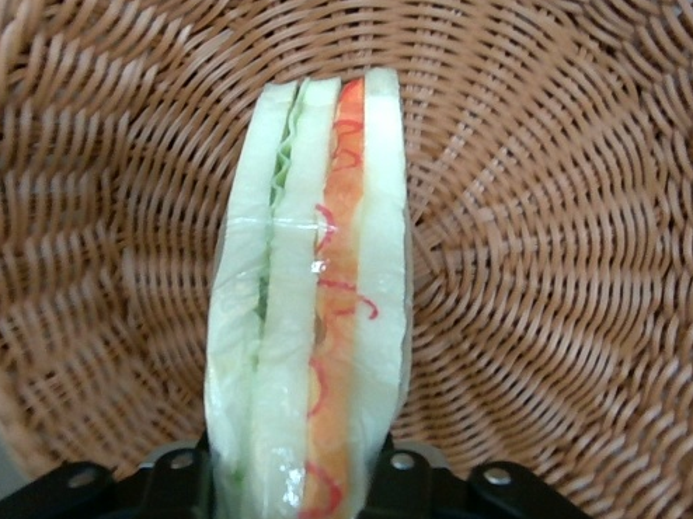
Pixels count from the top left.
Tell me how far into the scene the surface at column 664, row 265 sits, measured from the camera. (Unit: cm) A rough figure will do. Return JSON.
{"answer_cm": 21}
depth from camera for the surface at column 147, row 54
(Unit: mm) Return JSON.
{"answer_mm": 192}
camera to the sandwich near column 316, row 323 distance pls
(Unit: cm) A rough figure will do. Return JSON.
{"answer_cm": 13}
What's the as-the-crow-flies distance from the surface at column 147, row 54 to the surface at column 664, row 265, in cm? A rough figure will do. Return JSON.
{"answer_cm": 21}
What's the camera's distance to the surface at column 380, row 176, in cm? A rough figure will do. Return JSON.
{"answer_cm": 15}
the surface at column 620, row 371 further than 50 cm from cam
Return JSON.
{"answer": false}
